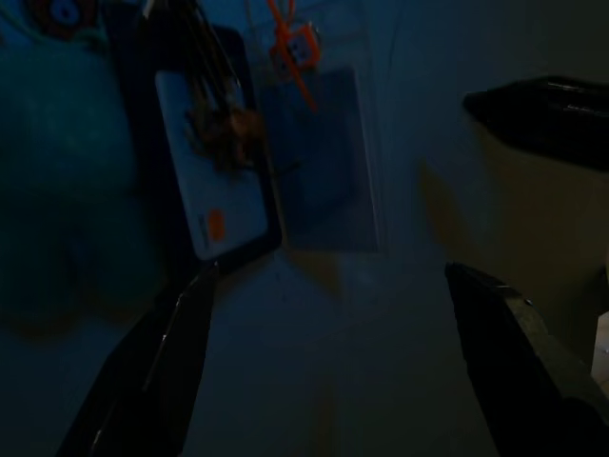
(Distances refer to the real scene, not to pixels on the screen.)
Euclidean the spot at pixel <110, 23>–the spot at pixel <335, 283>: 0.169 meters
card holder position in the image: <214, 181>
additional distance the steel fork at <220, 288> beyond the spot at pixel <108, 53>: not in frame
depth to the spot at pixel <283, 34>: 0.169 meters
